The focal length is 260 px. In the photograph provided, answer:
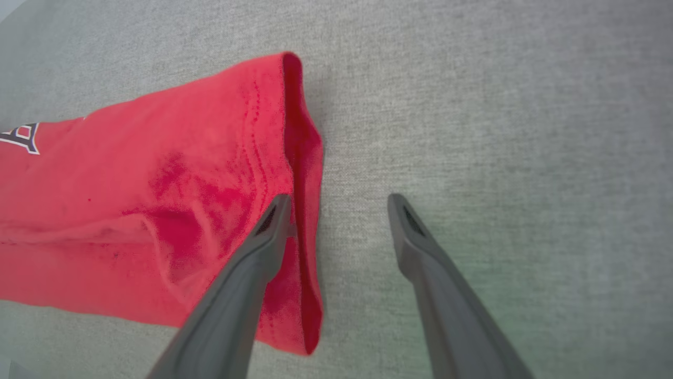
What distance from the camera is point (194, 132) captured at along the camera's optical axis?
112 mm

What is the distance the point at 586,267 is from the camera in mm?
85

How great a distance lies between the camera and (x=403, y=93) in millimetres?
111

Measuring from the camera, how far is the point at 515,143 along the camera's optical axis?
9.6 centimetres

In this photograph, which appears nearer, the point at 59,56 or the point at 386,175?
the point at 386,175

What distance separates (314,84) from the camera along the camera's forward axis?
0.406 feet

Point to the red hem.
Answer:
[294,158]

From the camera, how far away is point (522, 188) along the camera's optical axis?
94 mm

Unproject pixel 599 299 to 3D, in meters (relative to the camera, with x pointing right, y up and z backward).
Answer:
(0.091, -0.039, -0.083)

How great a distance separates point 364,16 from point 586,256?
0.441 ft

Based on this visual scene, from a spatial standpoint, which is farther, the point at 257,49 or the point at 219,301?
the point at 257,49

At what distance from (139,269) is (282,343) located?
96mm

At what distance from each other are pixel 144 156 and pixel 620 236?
0.651 feet

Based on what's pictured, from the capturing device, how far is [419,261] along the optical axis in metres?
0.076

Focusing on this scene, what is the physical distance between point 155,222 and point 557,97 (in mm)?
180

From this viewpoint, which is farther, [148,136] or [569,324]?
[148,136]

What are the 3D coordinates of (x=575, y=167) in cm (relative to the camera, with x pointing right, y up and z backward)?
(8.7, 0.7, -9.0)

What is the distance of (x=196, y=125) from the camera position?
4.38 inches
